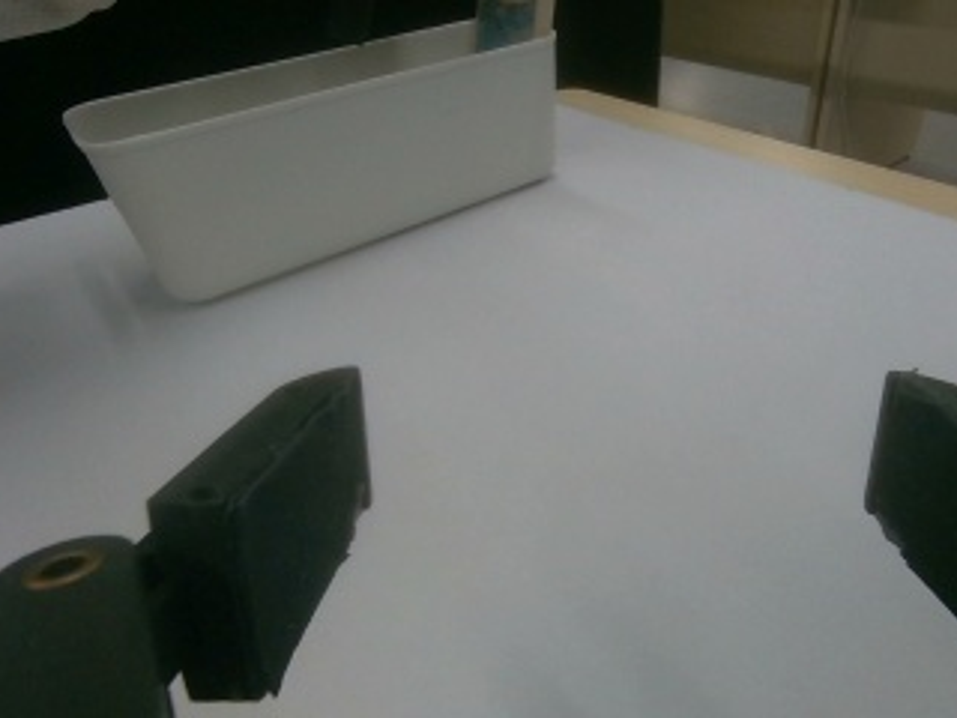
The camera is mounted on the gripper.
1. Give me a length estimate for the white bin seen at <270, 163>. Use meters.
0.257 meters
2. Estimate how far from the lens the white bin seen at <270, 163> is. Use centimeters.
34.1 centimeters
